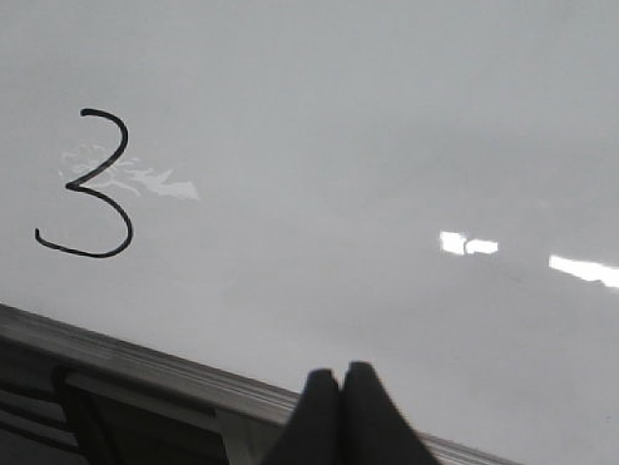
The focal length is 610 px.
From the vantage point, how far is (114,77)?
347mm

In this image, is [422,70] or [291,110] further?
[291,110]

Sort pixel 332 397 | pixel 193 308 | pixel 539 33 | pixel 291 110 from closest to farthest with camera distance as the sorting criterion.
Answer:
pixel 332 397
pixel 539 33
pixel 291 110
pixel 193 308

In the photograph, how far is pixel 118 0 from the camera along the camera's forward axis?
0.343 m

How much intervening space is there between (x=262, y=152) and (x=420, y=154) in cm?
8.2

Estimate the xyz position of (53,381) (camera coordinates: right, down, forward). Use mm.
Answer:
(-196, 115, 484)

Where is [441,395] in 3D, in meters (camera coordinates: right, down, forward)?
(0.065, 0.080, 0.299)

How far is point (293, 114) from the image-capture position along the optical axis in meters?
0.313

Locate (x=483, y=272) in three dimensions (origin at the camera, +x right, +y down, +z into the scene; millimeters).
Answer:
(82, 19, 287)

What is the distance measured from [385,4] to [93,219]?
19.9 centimetres

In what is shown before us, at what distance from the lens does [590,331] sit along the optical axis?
27.4cm

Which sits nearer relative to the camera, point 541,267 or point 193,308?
point 541,267

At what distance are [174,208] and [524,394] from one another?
20.4 cm

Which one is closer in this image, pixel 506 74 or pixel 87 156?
pixel 506 74

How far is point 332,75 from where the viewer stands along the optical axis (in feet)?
1.000

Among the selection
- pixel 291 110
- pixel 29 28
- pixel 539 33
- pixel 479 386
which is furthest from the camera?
pixel 29 28

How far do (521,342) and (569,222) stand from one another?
0.198ft

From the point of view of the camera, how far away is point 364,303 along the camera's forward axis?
0.308 m

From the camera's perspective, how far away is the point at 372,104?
0.299 meters

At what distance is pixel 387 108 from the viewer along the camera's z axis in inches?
11.68

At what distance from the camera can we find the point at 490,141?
282 millimetres

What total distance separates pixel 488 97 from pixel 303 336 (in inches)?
5.90
